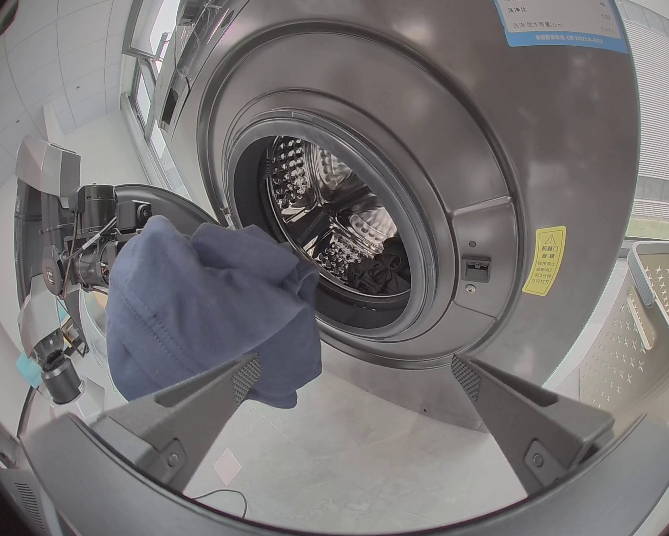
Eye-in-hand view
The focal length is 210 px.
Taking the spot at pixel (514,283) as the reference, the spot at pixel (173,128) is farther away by 16.5 centimetres.
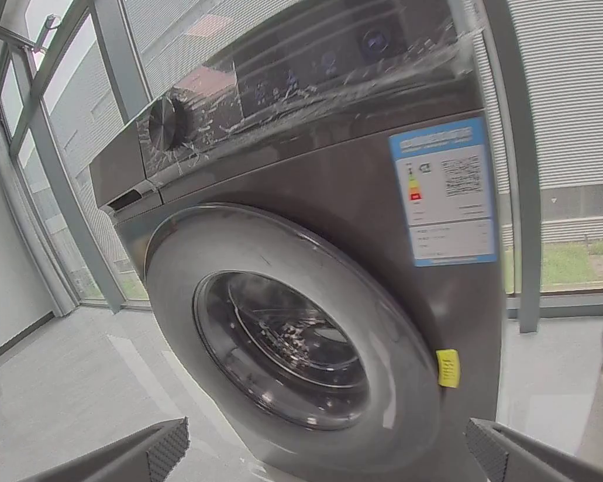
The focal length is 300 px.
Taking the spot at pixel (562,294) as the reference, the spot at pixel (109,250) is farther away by 148.8 centimetres.
